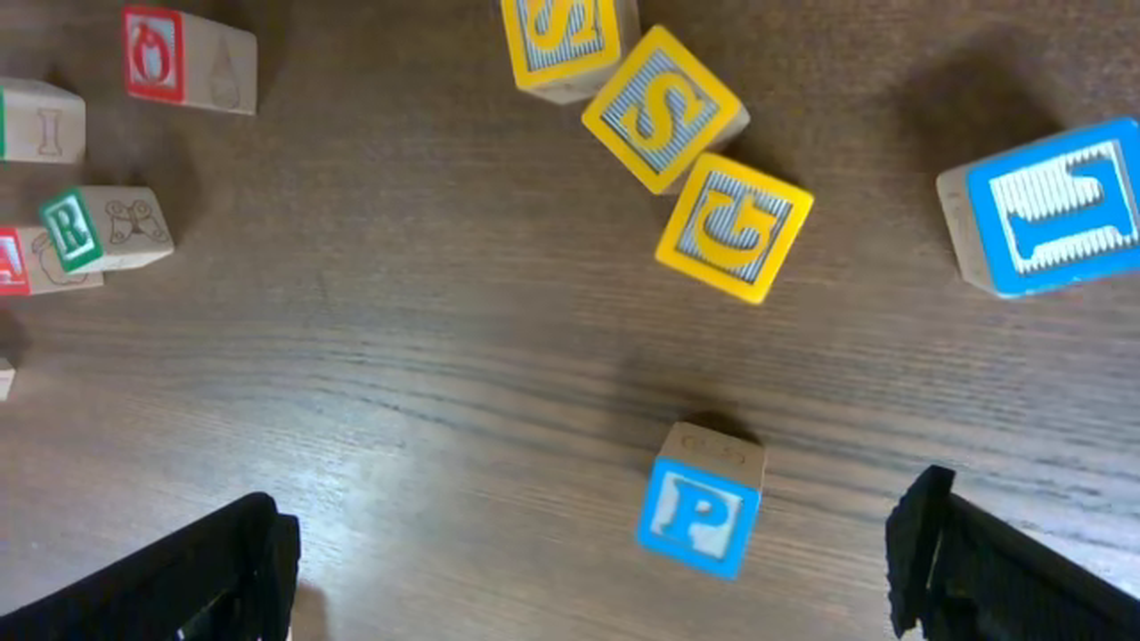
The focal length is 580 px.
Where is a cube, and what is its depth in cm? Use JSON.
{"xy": [738, 216], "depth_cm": 14.5}
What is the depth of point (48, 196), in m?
0.287
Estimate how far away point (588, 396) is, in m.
0.203
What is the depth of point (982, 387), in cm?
15.9
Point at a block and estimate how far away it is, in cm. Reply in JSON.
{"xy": [706, 483], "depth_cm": 16.1}
